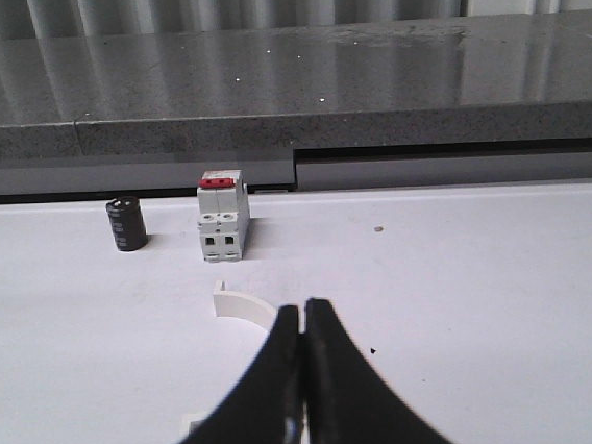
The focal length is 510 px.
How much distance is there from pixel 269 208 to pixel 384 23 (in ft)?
1.978

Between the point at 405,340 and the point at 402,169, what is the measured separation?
0.254 meters

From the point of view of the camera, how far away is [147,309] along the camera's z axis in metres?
0.424

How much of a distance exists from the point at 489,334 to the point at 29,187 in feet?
1.722

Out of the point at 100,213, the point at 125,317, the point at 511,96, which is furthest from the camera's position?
the point at 100,213

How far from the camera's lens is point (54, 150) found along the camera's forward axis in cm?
56.3

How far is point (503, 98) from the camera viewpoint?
0.534m

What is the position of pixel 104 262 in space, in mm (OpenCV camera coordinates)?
(-180, 37, 489)

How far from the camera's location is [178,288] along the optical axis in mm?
445

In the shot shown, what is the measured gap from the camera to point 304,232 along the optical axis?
20.10 inches

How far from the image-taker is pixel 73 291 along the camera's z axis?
0.452 metres

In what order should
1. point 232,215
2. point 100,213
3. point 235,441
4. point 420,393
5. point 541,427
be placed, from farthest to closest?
point 100,213 > point 232,215 > point 420,393 > point 541,427 > point 235,441

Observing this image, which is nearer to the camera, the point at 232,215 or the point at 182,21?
the point at 232,215

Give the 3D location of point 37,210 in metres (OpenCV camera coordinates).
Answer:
(-0.295, -0.014, 0.592)

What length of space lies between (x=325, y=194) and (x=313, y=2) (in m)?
0.579

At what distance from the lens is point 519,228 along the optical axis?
1.617ft

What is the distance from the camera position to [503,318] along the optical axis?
15.18 inches

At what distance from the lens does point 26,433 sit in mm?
325

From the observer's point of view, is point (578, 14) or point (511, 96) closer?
point (511, 96)

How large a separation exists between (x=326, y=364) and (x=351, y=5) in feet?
3.385

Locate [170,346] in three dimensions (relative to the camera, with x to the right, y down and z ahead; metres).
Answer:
(-0.092, 0.091, 0.383)

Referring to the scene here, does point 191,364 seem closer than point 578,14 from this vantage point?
Yes

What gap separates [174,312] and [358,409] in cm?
36.3
